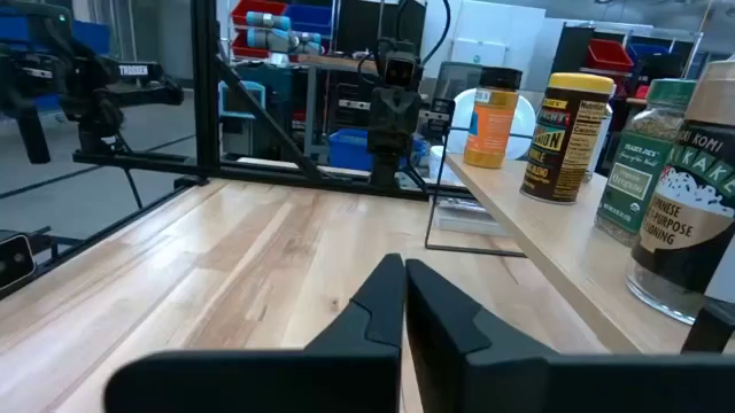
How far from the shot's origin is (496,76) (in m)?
0.410

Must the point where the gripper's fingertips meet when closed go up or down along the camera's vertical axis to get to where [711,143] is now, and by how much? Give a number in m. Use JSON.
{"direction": "up", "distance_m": 0.045}

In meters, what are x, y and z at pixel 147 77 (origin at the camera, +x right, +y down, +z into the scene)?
(-0.526, -0.313, 0.875)

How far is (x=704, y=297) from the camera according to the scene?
15.9 centimetres

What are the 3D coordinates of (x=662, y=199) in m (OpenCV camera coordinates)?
(0.134, -0.005, 0.169)

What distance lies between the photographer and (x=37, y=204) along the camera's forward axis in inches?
92.97

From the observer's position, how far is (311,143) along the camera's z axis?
9.235ft

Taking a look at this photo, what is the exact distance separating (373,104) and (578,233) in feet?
1.196

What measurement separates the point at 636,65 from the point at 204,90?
17.159 feet

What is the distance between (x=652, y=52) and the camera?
440.2 centimetres

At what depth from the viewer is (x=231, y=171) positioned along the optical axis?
2.521 feet

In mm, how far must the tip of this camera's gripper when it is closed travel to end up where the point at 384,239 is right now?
466

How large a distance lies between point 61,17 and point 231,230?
56.0cm

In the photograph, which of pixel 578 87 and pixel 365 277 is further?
pixel 365 277

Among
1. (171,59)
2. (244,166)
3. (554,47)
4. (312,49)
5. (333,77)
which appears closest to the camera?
(244,166)

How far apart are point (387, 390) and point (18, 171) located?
3.866 meters

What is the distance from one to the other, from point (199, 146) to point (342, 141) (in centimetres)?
149.0

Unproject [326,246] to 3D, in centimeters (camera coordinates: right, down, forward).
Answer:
(-6.1, 5.2, 53.3)

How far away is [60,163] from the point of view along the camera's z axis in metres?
3.130

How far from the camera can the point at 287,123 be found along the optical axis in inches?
104.99

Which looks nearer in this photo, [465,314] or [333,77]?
[465,314]

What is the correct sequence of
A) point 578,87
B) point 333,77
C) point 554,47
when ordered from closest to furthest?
point 578,87
point 333,77
point 554,47

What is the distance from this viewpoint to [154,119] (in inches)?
178.20

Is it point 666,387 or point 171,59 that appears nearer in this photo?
point 666,387

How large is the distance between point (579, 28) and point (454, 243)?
500.7cm

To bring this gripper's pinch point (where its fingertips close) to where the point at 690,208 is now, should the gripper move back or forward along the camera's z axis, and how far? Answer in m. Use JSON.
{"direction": "forward", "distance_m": 0.047}

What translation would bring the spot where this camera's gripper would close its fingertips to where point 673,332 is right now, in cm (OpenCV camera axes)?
(12.5, 3.6, 5.5)
